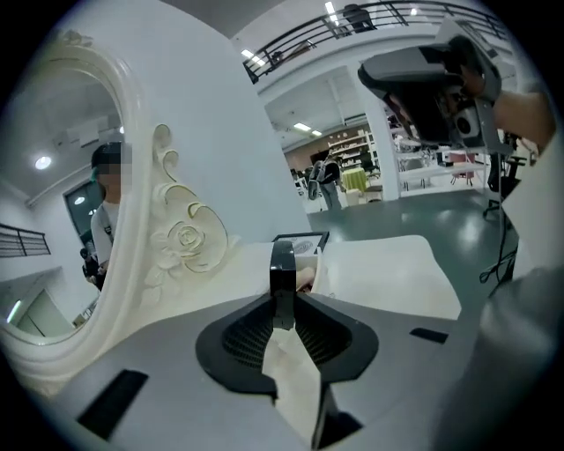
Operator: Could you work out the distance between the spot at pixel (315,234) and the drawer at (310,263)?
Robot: Best guess: 20.2 centimetres.
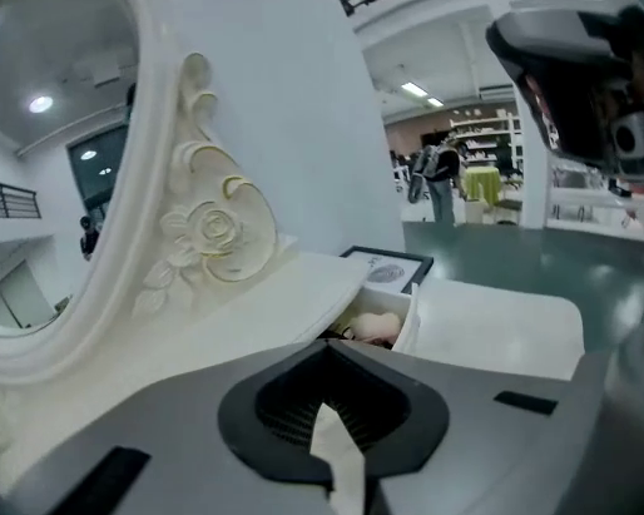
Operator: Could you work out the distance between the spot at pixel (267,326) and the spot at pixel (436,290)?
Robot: Best guess: 26.1 centimetres.
